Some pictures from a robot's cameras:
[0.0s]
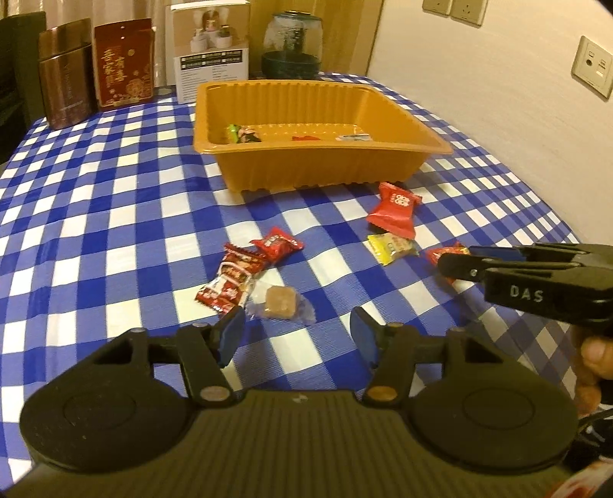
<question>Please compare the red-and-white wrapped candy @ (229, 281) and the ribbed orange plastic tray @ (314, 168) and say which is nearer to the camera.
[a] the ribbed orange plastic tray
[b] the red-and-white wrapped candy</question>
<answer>[b] the red-and-white wrapped candy</answer>
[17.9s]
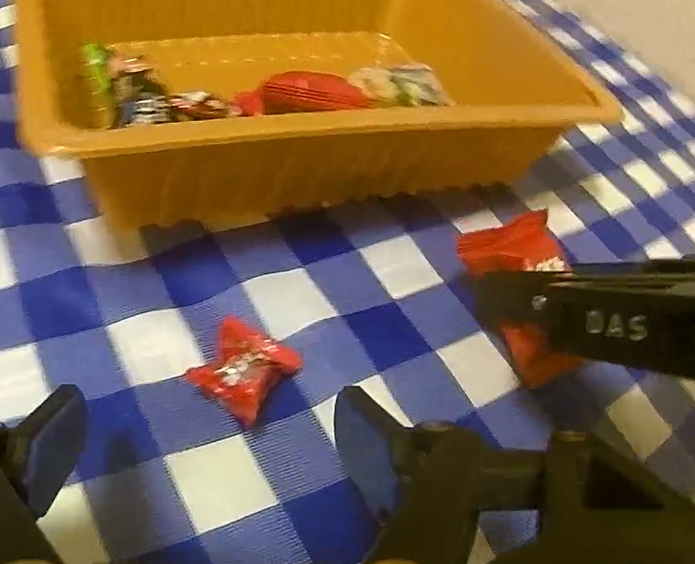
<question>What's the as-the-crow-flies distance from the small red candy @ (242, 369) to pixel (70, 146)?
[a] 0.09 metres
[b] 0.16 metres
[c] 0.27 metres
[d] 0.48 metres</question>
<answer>[a] 0.09 metres</answer>
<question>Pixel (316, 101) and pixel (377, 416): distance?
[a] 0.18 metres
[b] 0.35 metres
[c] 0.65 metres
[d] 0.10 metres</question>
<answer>[a] 0.18 metres</answer>
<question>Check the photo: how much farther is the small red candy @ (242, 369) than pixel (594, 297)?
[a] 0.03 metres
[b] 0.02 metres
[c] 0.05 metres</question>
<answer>[a] 0.03 metres</answer>
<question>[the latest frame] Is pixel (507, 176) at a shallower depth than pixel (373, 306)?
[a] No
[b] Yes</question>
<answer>[a] No</answer>
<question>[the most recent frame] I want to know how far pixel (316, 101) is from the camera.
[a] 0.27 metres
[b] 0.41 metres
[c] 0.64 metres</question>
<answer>[a] 0.27 metres</answer>
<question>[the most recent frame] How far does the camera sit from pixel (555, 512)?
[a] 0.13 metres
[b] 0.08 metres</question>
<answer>[b] 0.08 metres</answer>
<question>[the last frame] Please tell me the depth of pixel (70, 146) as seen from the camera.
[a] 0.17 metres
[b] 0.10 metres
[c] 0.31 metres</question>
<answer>[a] 0.17 metres</answer>
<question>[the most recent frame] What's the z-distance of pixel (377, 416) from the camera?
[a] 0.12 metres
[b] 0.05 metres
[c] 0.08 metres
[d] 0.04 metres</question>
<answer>[a] 0.12 metres</answer>
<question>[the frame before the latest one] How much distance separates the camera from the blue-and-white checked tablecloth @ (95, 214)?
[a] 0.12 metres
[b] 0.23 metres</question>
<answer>[b] 0.23 metres</answer>
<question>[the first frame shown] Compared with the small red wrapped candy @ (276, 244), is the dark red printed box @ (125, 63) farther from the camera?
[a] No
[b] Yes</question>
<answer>[b] Yes</answer>
